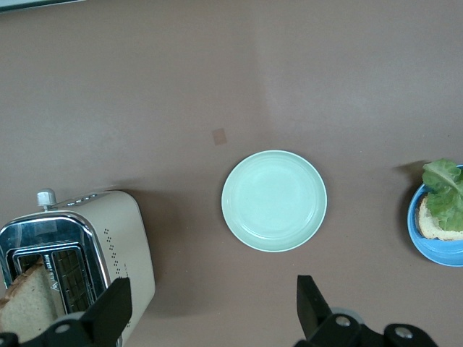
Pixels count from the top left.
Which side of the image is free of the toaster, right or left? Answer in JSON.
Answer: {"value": "right"}
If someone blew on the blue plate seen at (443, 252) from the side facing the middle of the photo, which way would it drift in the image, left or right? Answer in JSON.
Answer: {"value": "right"}
